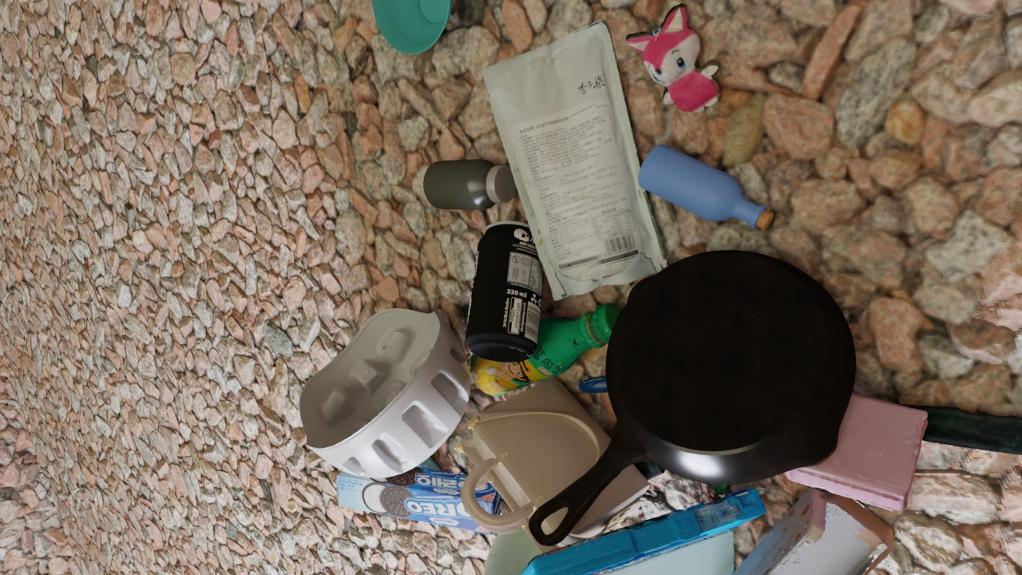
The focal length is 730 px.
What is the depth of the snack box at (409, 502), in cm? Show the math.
Endpoints: (336, 478), (502, 509)
Actual span ≈ 23.4 cm
Apparent span = √((502 - 336)² + (509 - 478)²) = 169 px
Depth = focal length · actual span / apparent span = 730 · 23.4 / 169 = 101.1 cm
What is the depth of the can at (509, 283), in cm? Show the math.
Endpoints: (514, 222), (499, 362)
Actual span ≈ 16.0 cm
Apparent span = √((514 - 499)² + (362 - 222)²) = 141 px
Depth = focal length · actual span / apparent span = 730 · 16.0 / 141 = 82.8 cm
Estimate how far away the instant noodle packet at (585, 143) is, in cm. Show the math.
Endpoints: (545, 45), (608, 286)
Actual span ≈ 26.8 cm
Apparent span = √((608 - 545)² + (286 - 45)²) = 249 px
Depth = focal length · actual span / apparent span = 730 · 26.8 / 249 = 78.6 cm
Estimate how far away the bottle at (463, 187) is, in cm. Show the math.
Endpoints: (422, 184), (515, 184)
Actual span ≈ 11.0 cm
Apparent span = 515 - 422 = 93 px
Depth = focal length · actual span / apparent span = 730 · 11.0 / 93 = 86.3 cm
